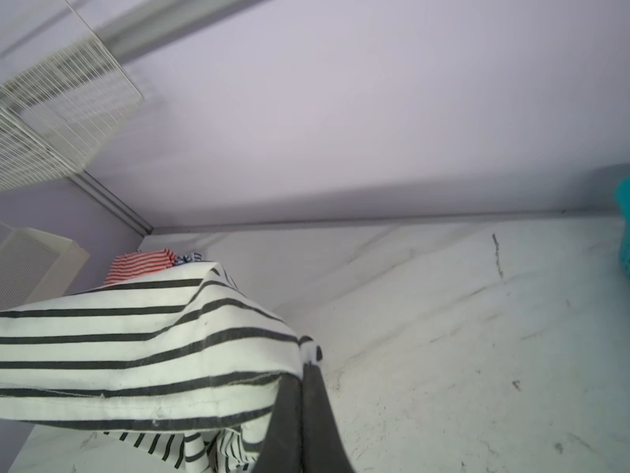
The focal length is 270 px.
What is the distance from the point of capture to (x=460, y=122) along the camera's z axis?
349 mm

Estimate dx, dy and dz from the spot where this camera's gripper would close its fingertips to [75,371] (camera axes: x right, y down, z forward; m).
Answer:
(-0.151, 0.035, 0.072)

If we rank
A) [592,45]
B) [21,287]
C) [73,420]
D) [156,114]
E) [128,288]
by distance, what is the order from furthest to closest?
[21,287] > [156,114] > [592,45] > [128,288] > [73,420]

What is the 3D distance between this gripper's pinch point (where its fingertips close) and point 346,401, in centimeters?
32.3

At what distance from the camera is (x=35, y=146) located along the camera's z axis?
0.279 metres

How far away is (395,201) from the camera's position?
0.487 m

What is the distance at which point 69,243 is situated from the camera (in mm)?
476

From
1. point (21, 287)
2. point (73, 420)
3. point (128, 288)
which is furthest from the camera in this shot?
point (21, 287)

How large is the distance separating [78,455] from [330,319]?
494 millimetres

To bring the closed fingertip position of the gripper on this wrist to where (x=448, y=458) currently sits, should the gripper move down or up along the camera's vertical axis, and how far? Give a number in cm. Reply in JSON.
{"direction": "down", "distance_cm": 18.4}

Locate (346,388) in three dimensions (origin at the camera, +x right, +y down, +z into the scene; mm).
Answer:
(42, 197, 378)

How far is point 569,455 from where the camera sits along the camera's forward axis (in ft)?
0.945

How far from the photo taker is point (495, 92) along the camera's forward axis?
0.313m

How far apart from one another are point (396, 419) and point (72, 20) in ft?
2.112

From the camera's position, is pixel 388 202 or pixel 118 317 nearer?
pixel 118 317

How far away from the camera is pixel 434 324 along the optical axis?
388 millimetres

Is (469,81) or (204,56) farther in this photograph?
(204,56)

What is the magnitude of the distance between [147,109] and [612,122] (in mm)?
635

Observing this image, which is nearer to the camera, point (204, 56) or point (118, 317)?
point (118, 317)

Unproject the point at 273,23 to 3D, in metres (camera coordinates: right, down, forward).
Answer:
(-0.048, -0.227, 0.293)

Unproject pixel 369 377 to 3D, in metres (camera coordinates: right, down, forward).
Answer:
(0.074, 0.182, 0.377)

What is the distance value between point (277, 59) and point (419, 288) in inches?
14.27

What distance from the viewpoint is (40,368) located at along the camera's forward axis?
174 millimetres

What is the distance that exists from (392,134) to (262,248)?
1.081ft

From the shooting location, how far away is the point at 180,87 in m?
0.381

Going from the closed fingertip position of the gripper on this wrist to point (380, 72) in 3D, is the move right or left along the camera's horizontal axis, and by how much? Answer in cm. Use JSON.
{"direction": "right", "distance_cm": 8.4}

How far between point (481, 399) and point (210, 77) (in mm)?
521
